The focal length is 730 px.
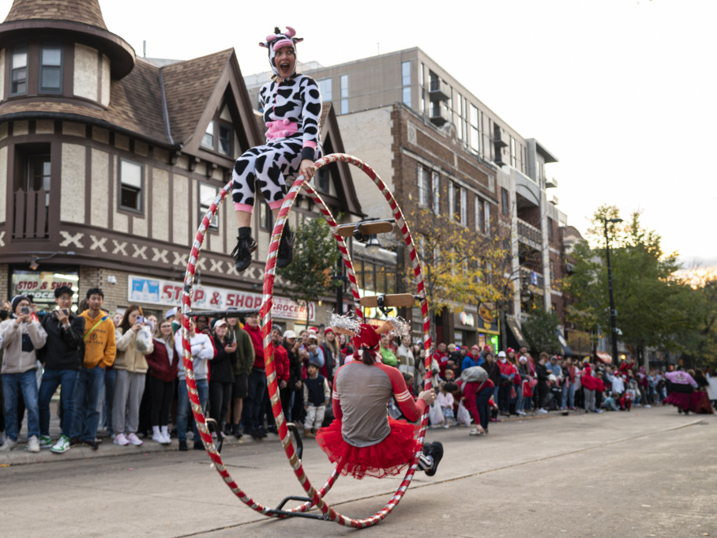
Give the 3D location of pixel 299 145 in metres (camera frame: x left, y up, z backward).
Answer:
(0.49, 1.02, -6.01)

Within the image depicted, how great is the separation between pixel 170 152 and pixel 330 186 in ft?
27.6

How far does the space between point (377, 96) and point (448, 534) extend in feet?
154

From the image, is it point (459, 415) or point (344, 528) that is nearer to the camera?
point (344, 528)

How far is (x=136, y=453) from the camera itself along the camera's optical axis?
11335 mm

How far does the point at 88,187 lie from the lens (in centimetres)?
2090

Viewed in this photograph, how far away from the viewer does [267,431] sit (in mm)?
14430

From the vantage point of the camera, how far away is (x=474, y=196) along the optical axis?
144 feet

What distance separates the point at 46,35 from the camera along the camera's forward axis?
2128 centimetres

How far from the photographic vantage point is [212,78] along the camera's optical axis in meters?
24.9

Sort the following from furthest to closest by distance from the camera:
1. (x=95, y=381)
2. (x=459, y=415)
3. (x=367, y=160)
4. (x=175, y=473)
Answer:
(x=367, y=160), (x=459, y=415), (x=95, y=381), (x=175, y=473)

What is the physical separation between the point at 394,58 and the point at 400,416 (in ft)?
118

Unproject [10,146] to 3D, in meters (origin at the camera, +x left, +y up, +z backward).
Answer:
(9.99, 3.52, -20.99)

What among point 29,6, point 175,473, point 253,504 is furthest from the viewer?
point 29,6

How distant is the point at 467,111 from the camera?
53.1 m

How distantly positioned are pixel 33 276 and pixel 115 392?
1060 cm

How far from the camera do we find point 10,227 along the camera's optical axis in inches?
810

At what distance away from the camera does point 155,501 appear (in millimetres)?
7037

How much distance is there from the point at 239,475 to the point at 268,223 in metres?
17.3

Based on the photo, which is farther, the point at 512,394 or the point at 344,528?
the point at 512,394

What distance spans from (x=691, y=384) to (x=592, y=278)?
67.3 ft

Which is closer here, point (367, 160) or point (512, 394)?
point (512, 394)

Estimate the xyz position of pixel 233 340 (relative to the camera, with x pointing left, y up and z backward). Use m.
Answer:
(1.98, -1.14, -11.52)
